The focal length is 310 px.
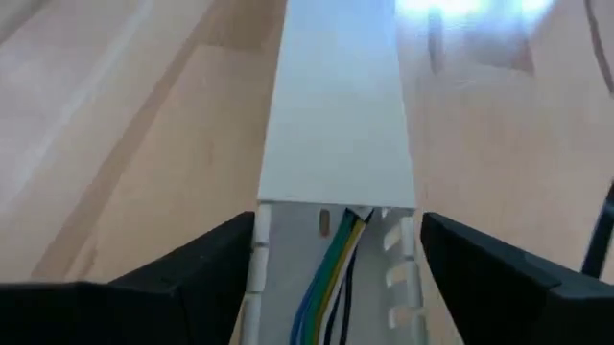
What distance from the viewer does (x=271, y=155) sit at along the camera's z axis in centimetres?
10.4

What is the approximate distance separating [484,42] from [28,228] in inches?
11.18

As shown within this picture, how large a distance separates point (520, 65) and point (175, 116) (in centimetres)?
21.9

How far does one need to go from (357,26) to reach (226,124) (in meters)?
0.085

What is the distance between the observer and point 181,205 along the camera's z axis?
0.491ft

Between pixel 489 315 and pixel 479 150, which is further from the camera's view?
pixel 479 150

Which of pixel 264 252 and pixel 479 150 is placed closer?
pixel 264 252

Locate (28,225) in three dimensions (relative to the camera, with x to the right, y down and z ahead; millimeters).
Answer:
(-131, 24, 143)

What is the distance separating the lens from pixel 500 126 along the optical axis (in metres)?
0.177

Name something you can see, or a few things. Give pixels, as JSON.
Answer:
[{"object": "cables", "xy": [331, 268]}]

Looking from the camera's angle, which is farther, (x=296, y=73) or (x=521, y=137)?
(x=521, y=137)

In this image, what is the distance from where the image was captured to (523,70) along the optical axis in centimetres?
19.8

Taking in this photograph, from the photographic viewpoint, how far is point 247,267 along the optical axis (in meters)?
0.088

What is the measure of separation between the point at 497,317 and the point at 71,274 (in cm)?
15.9

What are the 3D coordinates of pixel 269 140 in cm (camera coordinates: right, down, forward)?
(-1.4, -1.2, 10.6)

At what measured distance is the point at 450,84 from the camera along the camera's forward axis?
191 millimetres

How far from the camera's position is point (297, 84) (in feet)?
0.390

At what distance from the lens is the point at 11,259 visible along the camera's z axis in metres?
0.136
